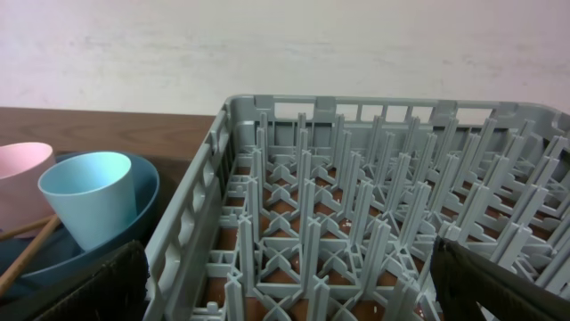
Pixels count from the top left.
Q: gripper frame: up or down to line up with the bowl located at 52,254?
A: down
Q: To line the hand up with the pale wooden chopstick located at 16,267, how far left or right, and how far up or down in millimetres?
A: left 201 mm, down 94 mm
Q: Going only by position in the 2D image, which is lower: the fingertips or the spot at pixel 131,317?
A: the spot at pixel 131,317
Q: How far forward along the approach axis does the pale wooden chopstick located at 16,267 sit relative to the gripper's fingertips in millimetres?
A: 90 mm
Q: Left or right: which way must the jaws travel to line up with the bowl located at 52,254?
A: left
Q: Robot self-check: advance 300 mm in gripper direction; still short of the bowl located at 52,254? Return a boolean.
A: false
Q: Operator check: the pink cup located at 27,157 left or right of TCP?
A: left
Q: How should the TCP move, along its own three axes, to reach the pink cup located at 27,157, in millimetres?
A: left 280 mm, down 57 mm, forward 211 mm
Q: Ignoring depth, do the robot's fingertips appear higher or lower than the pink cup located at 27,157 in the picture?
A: lower
